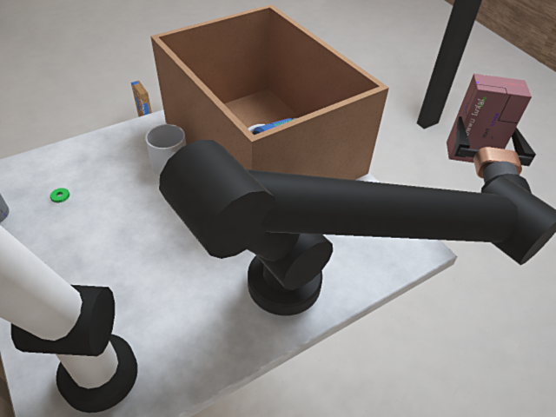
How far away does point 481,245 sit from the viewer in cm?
196.3

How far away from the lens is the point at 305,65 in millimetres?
1052

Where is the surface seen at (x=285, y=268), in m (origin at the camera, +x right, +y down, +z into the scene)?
(0.011, 0.088, 0.685)

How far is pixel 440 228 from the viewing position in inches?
25.88

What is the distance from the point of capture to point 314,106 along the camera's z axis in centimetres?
108.8

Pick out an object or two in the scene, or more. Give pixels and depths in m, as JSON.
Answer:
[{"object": "gear", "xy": [61, 198], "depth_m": 0.944}]

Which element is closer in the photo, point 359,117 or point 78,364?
point 78,364

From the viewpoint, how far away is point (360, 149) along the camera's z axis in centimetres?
95.3

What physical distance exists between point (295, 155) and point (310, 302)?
260 millimetres

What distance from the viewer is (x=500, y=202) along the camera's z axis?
70.4cm

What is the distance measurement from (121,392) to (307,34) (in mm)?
771

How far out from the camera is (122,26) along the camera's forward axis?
3.13 m

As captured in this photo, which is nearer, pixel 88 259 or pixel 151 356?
pixel 151 356

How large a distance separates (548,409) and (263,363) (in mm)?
1256

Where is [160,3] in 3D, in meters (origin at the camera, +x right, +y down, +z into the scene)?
(-0.849, -1.482, 3.379)

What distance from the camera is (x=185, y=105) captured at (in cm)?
96.0

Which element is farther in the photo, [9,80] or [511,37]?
[511,37]

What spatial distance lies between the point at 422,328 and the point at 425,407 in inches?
11.05
